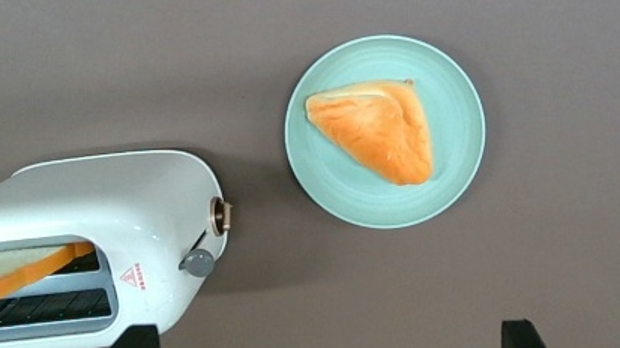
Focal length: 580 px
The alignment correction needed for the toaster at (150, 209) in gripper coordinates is 17.5 centimetres left and 6.1 centimetres down.
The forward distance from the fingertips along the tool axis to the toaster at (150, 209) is 31.4 centimetres.
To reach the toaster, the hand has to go left.
